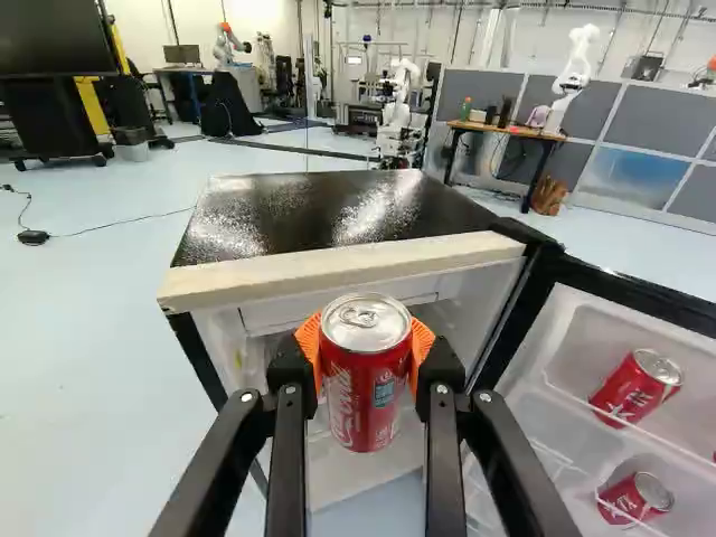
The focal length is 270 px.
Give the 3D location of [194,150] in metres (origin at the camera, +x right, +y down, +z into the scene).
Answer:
(-2.600, -1.955, 3.905)

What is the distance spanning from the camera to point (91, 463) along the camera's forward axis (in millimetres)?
762

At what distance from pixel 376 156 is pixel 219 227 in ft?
9.895

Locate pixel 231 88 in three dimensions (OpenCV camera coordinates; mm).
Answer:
(-2390, -3333, 4524)

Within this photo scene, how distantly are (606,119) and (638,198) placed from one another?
88.9 cm

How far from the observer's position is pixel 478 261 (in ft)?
1.164

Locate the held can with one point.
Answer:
[366,385]

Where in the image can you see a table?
(505, 132)

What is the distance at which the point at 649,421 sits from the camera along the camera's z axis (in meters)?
0.327

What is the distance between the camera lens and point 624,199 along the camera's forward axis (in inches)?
109.97

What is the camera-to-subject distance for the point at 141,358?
3.527 feet

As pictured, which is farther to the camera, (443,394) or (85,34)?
(85,34)

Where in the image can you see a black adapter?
[34, 237]

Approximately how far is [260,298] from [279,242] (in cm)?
9.2

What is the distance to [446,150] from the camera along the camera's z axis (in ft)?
10.807

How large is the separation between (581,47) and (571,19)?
244.79 inches

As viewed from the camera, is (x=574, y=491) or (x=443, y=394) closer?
(x=443, y=394)

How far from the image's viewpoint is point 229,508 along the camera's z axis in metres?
0.097

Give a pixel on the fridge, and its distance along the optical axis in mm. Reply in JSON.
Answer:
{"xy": [347, 218], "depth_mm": 411}

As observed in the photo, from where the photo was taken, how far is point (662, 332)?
0.307 meters

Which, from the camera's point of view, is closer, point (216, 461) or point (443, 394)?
point (216, 461)
